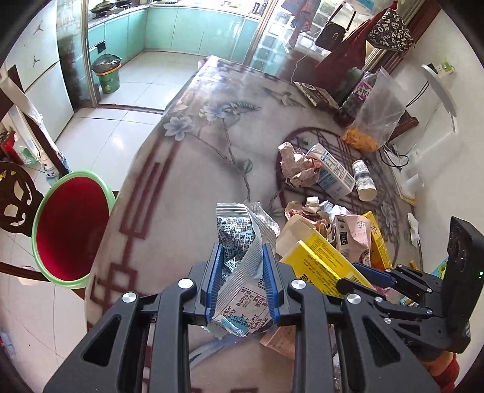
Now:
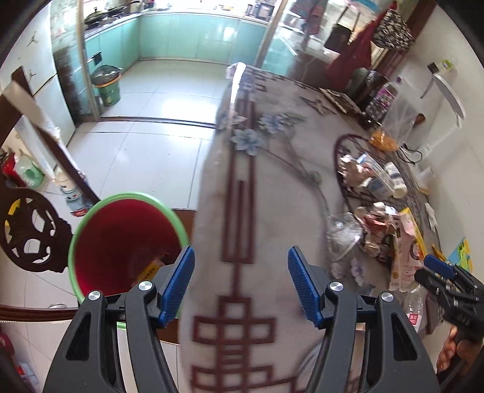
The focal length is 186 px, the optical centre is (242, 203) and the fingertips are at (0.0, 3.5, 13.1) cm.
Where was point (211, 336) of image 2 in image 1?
[101, 298]
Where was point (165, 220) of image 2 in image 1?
[104, 198]
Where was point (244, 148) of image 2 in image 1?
[173, 134]
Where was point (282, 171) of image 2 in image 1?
[204, 156]
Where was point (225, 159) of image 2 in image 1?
[150, 143]
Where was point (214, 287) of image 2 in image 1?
[109, 254]
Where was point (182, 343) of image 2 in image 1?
[85, 300]
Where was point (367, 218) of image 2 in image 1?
[293, 213]
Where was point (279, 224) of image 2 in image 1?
[181, 206]
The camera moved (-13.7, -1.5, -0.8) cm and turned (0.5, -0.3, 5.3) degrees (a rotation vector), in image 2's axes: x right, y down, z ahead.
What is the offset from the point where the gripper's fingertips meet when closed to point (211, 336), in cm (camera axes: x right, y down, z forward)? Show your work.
Match in image 1: (101, 298)
Lens distortion: too large to triangulate
Estimated depth ≈ 17.6 cm
Right of the camera ≈ -3.6 cm
Down from the camera ≈ 15.6 cm
From the fingertips = (right, down, depth) − fingertips = (-3.6, 15.6, 17.6) − (0.0, 3.5, 13.1) = (-3.6, 12.1, 4.5) cm
If I closed now, would that point be between the fingertips? no
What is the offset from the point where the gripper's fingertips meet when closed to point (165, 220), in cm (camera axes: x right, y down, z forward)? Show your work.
Match in image 1: (104, 198)
Lens distortion: too large to triangulate
Estimated depth ≈ 30.9 cm
Right of the camera ≈ -13.7 cm
Down from the camera ≈ 3.0 cm
From the fingertips = (right, down, depth) − fingertips = (-13.7, 3.0, 30.9) − (0.0, 3.5, 13.1) = (-13.7, -0.5, 17.8) cm
If I closed now, would that point be between the fingertips? no
